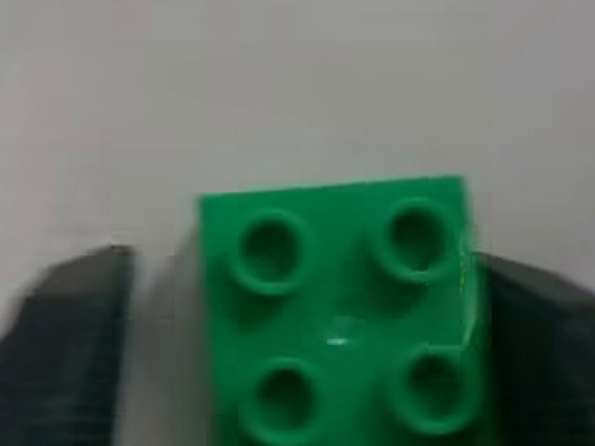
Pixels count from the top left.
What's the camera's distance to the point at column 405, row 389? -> About 85 millimeters.
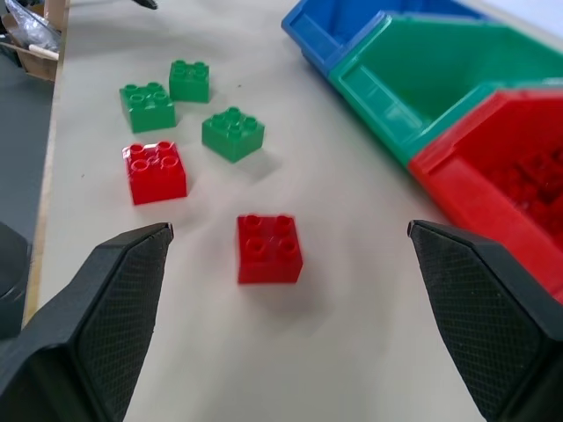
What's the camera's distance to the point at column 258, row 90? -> About 306 millimeters.
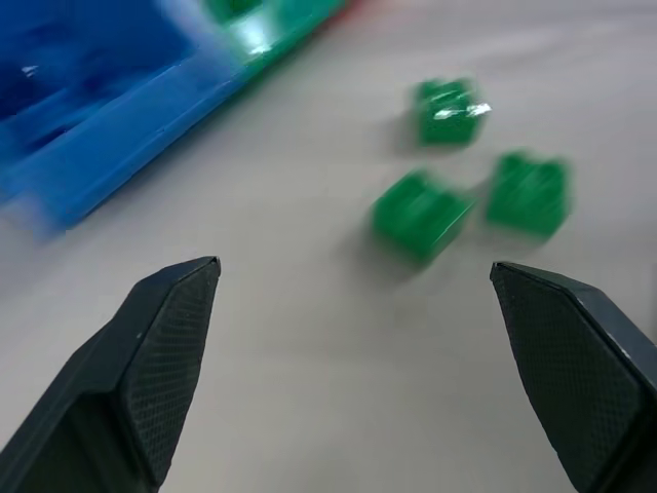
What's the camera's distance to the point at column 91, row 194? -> About 192 millimeters.
